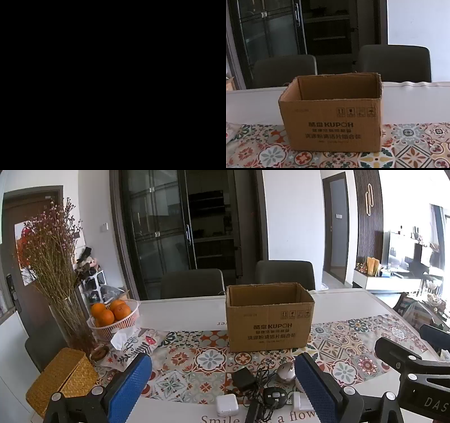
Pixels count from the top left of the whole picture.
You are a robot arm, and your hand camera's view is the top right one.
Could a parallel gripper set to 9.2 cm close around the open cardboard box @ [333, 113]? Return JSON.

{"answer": false}

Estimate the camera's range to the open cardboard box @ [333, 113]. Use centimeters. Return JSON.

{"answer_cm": 41.6}

